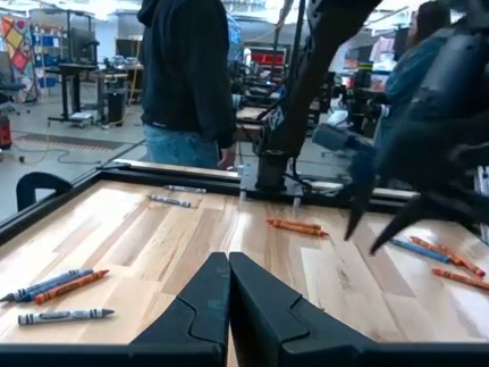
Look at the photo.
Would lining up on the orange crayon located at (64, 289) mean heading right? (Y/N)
N
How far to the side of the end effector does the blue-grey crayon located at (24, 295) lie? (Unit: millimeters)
195 mm left
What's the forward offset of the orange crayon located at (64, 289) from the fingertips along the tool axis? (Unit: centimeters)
25.9 cm
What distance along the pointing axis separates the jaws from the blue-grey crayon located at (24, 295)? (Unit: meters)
0.238 m
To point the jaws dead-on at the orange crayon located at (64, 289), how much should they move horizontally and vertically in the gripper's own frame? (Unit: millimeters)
160 mm left, 171 mm down
